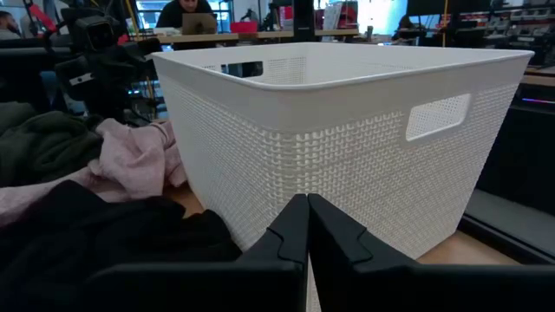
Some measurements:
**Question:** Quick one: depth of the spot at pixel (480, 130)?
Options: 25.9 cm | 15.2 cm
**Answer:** 25.9 cm

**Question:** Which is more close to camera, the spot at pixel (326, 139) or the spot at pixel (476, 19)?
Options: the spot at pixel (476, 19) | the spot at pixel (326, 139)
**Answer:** the spot at pixel (326, 139)

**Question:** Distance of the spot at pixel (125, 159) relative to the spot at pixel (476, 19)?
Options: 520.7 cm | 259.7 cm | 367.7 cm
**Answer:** 259.7 cm

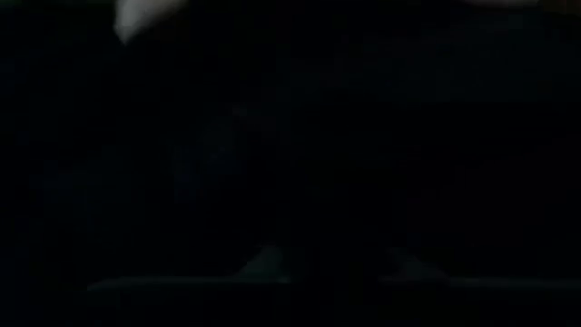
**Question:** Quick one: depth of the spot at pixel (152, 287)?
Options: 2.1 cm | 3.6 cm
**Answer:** 3.6 cm

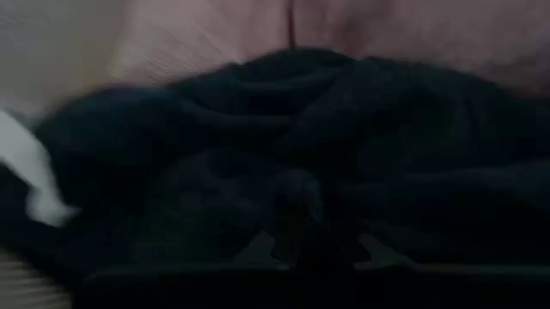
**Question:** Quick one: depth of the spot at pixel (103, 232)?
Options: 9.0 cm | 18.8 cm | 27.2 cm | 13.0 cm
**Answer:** 13.0 cm

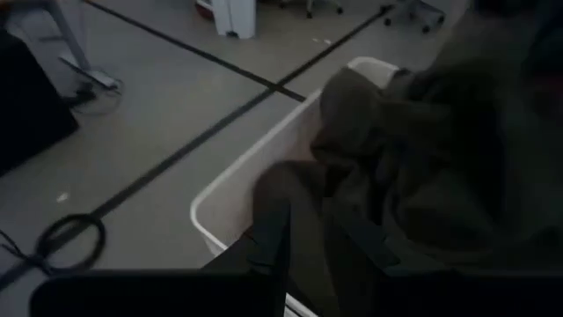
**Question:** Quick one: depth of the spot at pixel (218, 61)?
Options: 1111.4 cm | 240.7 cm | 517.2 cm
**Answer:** 240.7 cm

